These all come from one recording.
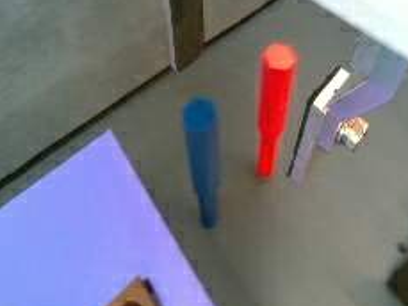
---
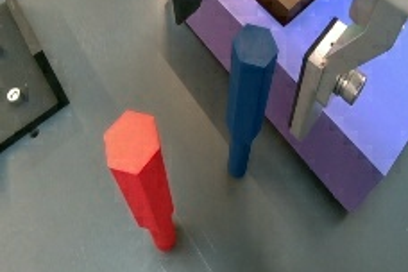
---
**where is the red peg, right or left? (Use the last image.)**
Left

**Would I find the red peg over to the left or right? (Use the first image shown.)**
Right

